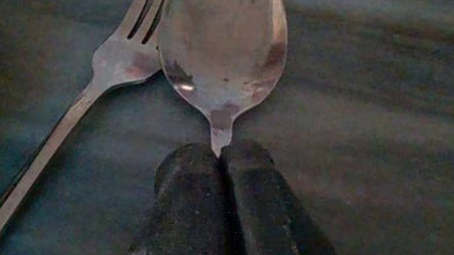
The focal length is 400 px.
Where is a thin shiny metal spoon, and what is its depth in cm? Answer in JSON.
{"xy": [223, 47], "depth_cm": 12.8}
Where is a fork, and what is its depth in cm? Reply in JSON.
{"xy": [125, 60], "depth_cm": 11.8}
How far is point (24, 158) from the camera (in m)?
0.10
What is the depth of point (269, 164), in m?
0.09
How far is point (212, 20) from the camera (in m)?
0.13
